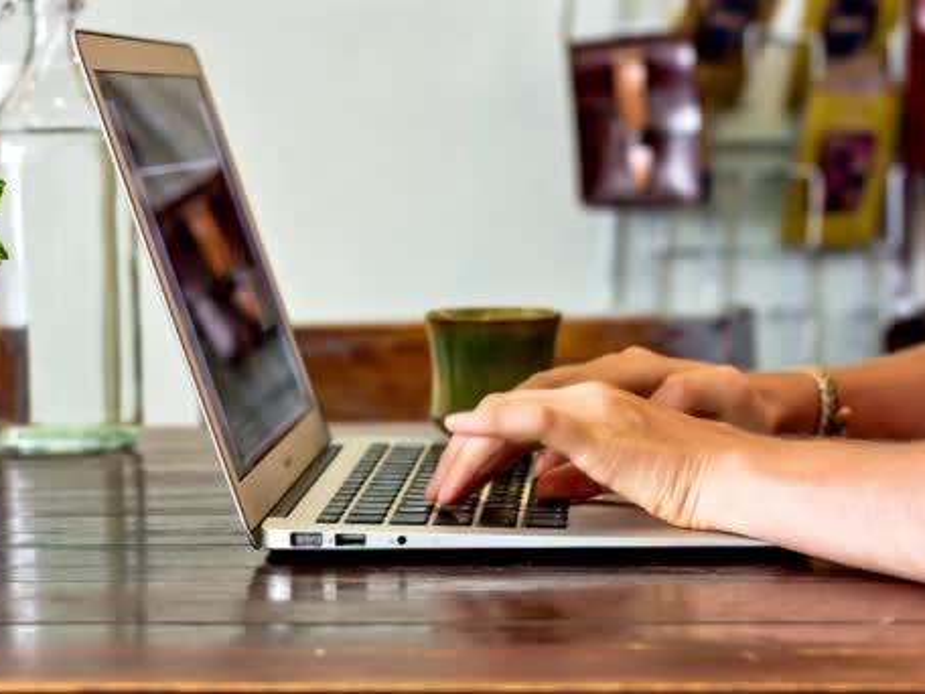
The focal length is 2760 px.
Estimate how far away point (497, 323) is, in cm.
141.9
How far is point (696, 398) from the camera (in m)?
1.35
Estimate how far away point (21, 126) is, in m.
1.57
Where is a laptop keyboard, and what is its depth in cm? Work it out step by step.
Position in the image: (408, 506)
Endpoints: (339, 488), (568, 508)
Apparent span = √((568 - 339)² + (508 - 488)²) = 230 px
Physical span ≈ 10.7 cm
Distance = focal length × physical span / apparent span = 2760 × 10.7 / 230 = 128.4 cm
